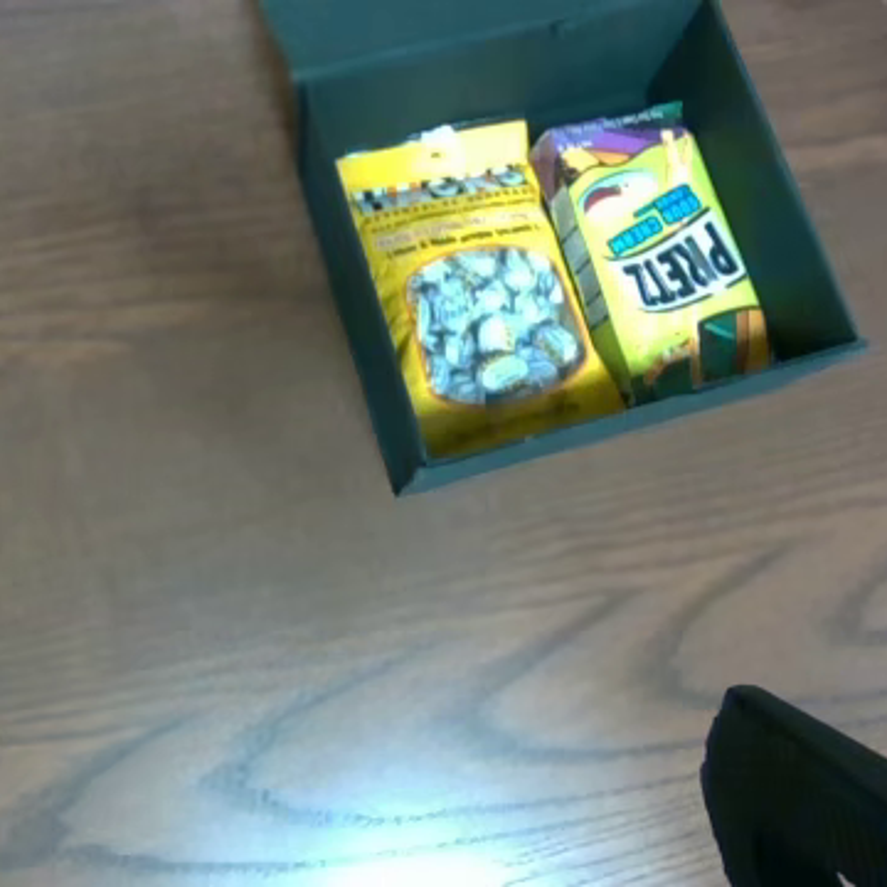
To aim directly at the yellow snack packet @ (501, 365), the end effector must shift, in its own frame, down.
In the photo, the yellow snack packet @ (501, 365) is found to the right of the gripper.
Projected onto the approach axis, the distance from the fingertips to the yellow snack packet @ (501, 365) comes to 281 mm.
